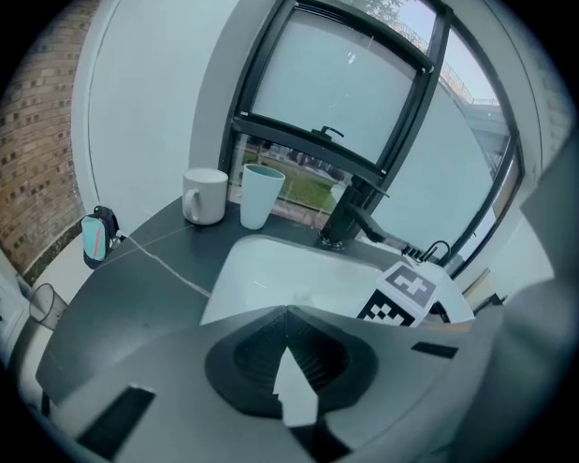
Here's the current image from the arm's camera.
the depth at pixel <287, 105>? about 66.7 cm
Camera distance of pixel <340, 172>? about 89.9 cm
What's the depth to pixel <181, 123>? about 37.4 cm
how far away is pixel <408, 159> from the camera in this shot about 79.6 cm
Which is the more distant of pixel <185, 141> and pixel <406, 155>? pixel <406, 155>
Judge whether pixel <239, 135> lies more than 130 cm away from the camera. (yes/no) no
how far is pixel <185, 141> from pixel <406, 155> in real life about 126.4 cm
